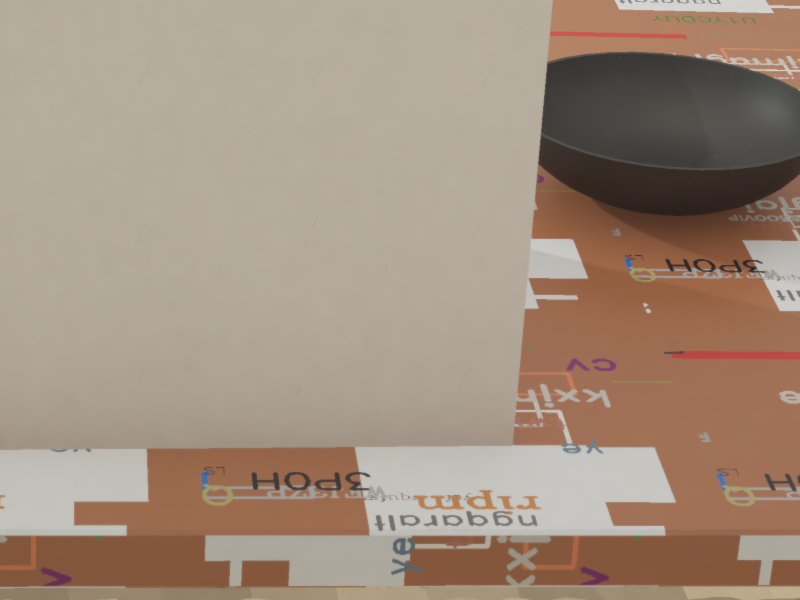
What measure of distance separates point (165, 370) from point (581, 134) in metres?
0.452

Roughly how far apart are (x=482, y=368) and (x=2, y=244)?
22.9 cm

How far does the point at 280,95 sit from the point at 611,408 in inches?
9.79

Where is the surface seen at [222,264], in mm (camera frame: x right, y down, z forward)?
(-80, -16, 1173)

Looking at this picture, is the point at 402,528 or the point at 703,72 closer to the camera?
the point at 402,528

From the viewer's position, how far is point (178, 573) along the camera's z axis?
3.782 ft

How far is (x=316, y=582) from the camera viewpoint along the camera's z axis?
1162mm

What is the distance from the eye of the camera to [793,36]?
5.865 feet

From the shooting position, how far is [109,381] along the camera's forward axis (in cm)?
119.2

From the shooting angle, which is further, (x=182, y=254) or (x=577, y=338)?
(x=577, y=338)

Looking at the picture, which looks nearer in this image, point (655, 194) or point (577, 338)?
point (577, 338)

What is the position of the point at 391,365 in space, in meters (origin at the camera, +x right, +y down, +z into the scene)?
(-0.004, 0.030, 1.206)

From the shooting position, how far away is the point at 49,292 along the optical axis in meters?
1.169

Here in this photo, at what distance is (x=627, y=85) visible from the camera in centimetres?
159.1

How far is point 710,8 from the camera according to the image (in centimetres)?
183.1

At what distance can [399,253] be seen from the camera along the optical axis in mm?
1182

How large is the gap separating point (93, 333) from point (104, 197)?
67mm

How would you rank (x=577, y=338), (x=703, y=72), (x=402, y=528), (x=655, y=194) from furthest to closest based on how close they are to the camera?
(x=703, y=72), (x=655, y=194), (x=577, y=338), (x=402, y=528)

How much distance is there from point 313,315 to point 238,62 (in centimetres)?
12.8

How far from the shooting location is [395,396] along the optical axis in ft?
3.982

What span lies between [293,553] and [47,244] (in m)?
0.175

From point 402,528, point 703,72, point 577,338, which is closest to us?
point 402,528

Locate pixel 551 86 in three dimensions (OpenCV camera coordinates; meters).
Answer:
(0.091, -0.128, 1.568)
